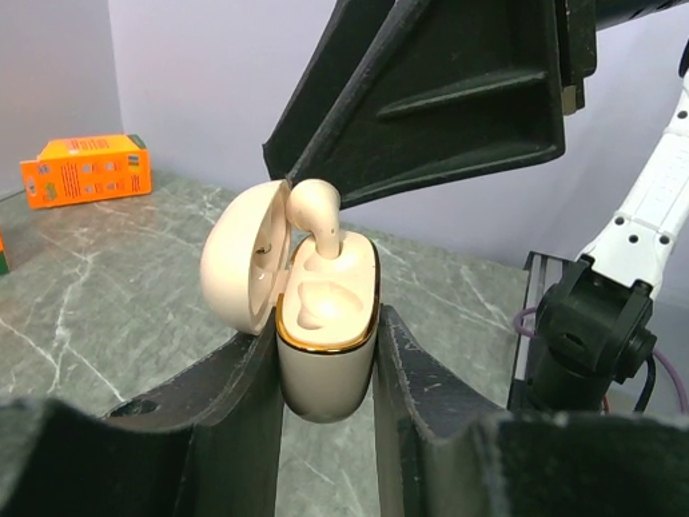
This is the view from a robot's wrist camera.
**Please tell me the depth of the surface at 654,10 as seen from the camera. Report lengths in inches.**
It's 7.2 inches away.

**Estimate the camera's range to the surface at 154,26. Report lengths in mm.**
Depth: 794 millimetres.

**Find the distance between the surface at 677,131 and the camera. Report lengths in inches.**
Around 16.1 inches.

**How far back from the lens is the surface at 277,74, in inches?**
The camera is 29.8 inches from the surface at 277,74.

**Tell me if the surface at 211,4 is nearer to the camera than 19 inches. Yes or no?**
no

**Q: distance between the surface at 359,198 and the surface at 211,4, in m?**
About 0.709 metres, straight-line.

